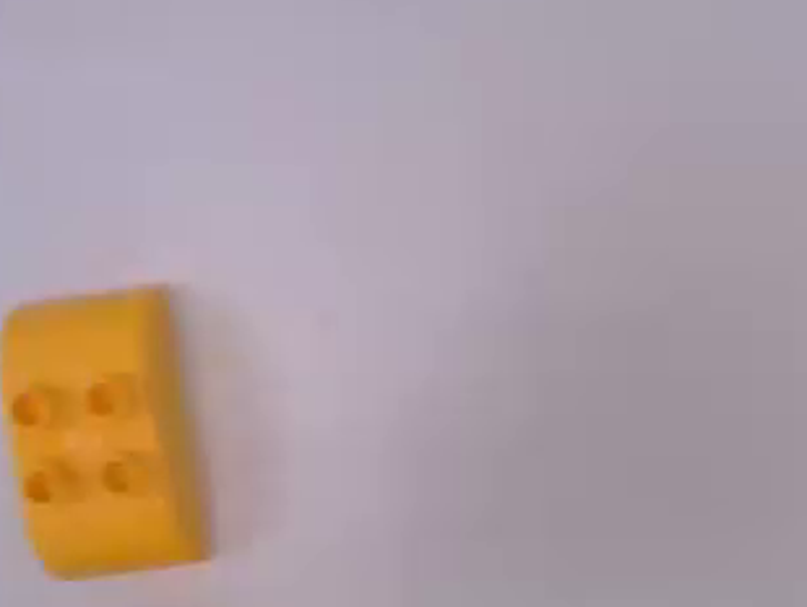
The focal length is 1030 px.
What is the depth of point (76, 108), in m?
0.223
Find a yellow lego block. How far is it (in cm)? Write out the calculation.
Position in the image: (89, 363)
Opposite edges: (76, 298), (121, 568)
Size in the image = √((121 − 76)² + (568 − 298)²) = 274 px
True size ≈ 5.8 cm
Depth = focal length × true size ÷ size in the image = 1030 × 5.8 ÷ 274 = 21.8 cm
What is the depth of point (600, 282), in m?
0.228
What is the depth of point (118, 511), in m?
0.210
